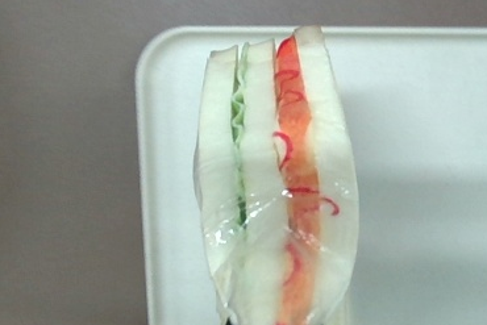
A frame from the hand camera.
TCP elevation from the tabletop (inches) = 7
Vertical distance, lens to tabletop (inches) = 13
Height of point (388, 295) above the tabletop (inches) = 0
